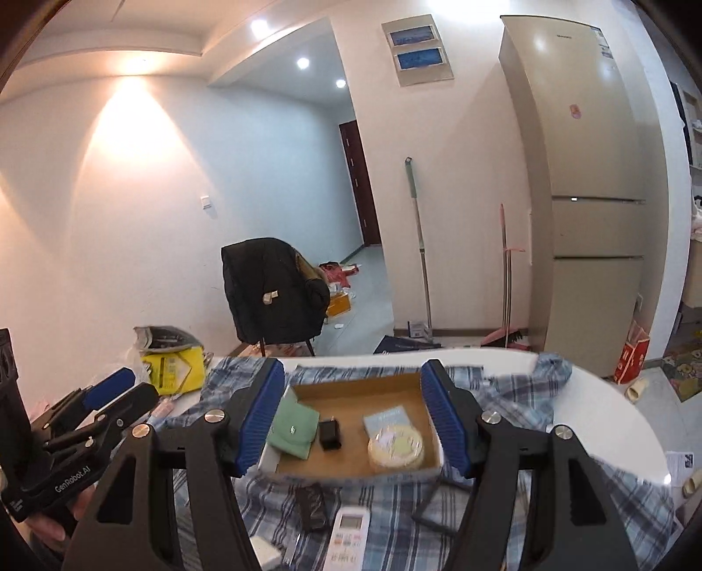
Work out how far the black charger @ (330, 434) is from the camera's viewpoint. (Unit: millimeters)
About 349 millimeters
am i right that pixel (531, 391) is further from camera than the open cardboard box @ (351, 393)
No
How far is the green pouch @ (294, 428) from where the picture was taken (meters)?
About 0.373 meters
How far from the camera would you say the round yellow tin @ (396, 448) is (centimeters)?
About 28.6 centimeters
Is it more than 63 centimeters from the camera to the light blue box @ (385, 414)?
No
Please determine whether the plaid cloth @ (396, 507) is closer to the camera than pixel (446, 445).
No
